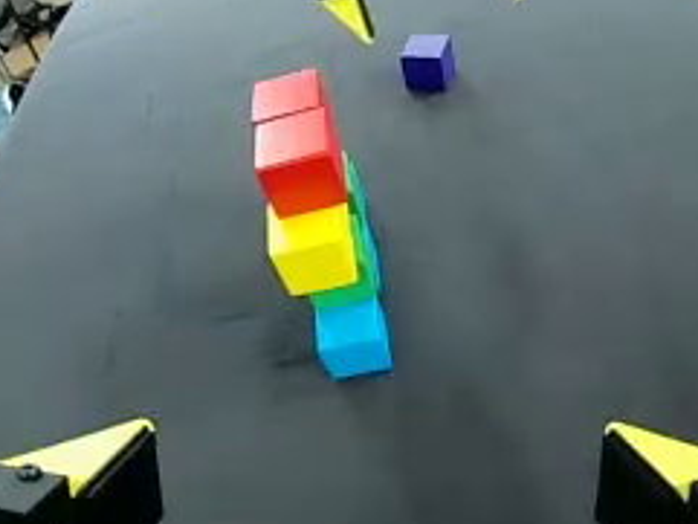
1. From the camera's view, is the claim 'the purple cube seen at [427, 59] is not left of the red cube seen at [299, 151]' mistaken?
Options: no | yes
no
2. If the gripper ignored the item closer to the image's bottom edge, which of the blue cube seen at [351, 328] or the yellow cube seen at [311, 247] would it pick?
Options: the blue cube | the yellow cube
the yellow cube
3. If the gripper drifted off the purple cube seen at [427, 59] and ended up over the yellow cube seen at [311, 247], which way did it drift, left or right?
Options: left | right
left
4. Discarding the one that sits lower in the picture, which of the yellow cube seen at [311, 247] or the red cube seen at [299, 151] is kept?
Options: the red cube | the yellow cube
the red cube
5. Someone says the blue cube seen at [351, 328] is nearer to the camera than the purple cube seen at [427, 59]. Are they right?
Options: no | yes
yes
